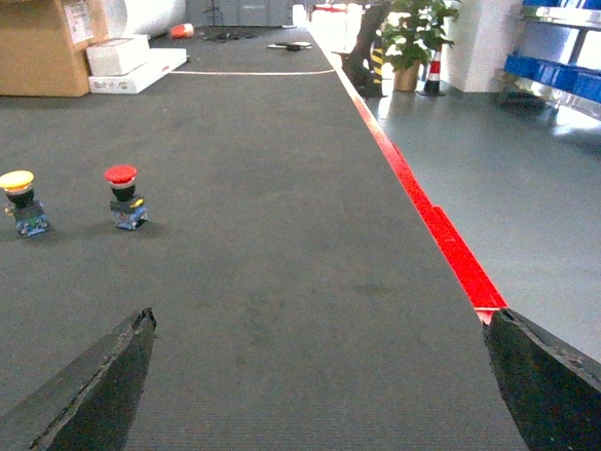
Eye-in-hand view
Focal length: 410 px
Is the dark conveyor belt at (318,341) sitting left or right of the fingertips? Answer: Right, judging by the image.
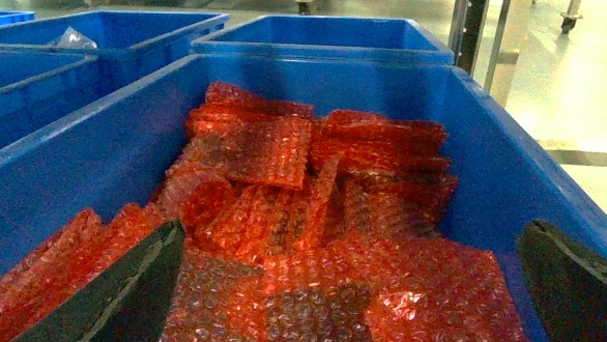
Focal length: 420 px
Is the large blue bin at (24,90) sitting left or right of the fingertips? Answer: Left, judging by the image.
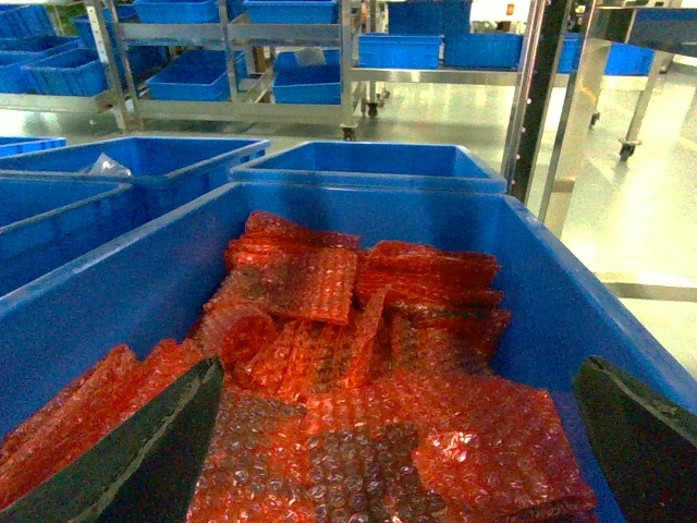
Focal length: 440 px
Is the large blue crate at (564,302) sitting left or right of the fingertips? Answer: Right, judging by the image.
